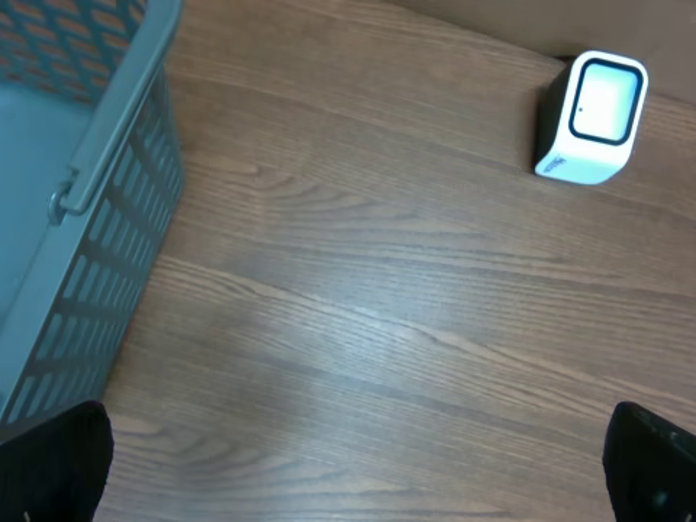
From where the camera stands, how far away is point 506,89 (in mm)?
581

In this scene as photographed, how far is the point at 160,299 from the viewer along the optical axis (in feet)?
1.58

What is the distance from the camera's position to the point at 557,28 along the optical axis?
1.828 ft

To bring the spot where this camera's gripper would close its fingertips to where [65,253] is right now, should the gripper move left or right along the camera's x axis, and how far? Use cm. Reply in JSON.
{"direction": "left", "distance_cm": 14.0}

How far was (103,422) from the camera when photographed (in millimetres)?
93

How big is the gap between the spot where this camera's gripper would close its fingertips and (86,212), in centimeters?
20.1

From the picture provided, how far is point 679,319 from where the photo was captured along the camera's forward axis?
0.56 m

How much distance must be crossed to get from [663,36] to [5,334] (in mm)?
671

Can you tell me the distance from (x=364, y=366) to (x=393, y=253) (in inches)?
5.00

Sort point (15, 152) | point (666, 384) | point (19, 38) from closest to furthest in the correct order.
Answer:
point (19, 38) < point (15, 152) < point (666, 384)

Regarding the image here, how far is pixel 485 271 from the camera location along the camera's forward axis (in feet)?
1.75

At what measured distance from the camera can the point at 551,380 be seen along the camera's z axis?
20.50 inches

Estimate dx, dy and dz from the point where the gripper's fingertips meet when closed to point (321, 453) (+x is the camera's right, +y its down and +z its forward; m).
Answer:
(-0.027, 0.161, 0.381)

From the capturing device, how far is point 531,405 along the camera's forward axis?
1.682 ft

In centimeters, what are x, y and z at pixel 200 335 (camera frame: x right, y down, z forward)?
(-15.0, 7.6, 48.2)

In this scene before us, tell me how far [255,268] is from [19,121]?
28.3 centimetres

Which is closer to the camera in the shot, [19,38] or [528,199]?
[19,38]

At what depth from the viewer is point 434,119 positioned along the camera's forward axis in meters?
0.56

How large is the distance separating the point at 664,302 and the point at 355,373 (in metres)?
0.38

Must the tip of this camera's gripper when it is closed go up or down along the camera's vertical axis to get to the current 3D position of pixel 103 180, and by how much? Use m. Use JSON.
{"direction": "up", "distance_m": 0.075}

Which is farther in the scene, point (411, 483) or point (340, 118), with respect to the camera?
point (340, 118)

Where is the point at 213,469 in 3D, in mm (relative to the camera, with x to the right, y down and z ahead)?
(-132, 205, 462)

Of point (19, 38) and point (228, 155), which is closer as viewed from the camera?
point (19, 38)

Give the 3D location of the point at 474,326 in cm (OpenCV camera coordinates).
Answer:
(14.0, 7.3, 52.0)

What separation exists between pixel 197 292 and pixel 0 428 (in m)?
0.28

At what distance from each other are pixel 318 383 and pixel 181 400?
0.14 m

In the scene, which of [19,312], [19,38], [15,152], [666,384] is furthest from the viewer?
[666,384]
